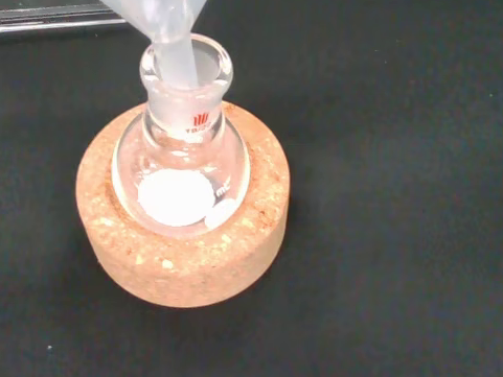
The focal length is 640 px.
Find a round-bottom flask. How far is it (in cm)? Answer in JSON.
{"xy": [181, 161], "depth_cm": 21.3}
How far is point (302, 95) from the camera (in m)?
0.297
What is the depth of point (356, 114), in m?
0.290
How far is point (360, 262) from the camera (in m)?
0.245
